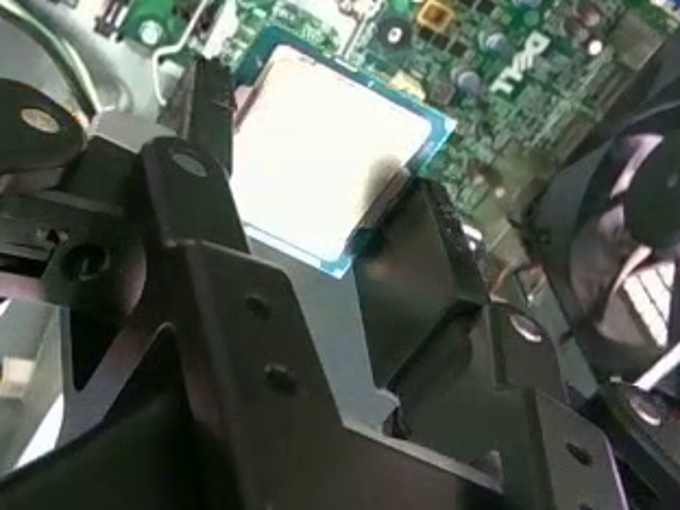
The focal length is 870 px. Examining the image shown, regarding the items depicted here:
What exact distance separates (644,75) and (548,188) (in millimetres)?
45

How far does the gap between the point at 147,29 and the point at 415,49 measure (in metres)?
0.097

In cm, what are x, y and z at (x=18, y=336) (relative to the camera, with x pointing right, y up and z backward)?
(-11.2, -2.9, -29.1)

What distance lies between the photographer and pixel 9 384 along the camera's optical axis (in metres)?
0.288

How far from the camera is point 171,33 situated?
30.5 cm

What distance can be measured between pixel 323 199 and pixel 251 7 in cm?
16.9

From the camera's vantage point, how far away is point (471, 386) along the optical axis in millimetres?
116

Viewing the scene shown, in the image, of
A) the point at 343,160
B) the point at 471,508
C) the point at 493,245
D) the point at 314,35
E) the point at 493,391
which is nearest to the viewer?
the point at 471,508

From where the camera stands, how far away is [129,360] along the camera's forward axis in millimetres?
95

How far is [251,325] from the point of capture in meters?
0.085

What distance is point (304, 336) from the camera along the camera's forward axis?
8.9cm

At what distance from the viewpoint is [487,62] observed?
32.2 centimetres

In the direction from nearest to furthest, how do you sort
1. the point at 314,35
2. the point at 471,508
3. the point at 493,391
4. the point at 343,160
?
the point at 471,508
the point at 493,391
the point at 343,160
the point at 314,35

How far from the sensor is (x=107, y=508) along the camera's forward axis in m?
0.067

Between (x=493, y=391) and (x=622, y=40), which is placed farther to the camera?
(x=622, y=40)

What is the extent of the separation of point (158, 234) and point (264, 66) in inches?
2.10

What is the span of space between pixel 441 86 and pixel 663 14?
0.264ft

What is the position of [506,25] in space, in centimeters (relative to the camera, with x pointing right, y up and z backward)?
(5.9, 8.3, -31.4)

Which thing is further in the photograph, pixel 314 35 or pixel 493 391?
pixel 314 35

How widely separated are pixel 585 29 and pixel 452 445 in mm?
239

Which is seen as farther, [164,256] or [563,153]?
[563,153]

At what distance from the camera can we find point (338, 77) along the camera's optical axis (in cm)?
14.2

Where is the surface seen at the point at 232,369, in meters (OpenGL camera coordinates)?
(-0.010, -0.010, -0.078)
